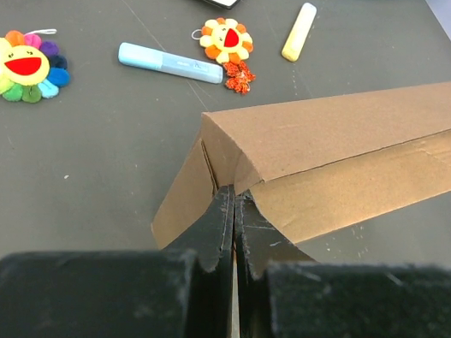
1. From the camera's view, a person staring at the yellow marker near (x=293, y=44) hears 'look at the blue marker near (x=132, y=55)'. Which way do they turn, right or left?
left
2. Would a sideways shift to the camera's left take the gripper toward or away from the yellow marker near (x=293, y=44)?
away from
